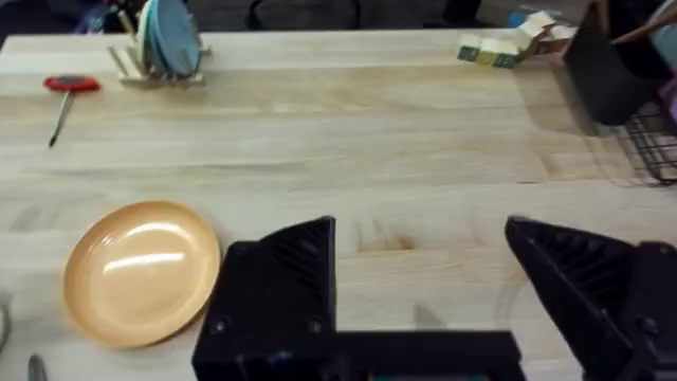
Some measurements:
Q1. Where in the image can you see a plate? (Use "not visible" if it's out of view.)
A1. (x=142, y=272)

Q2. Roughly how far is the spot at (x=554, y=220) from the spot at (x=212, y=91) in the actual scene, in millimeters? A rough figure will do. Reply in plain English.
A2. About 536 mm apart.

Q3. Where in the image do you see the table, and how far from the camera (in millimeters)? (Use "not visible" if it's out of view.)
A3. (x=349, y=126), 583 mm

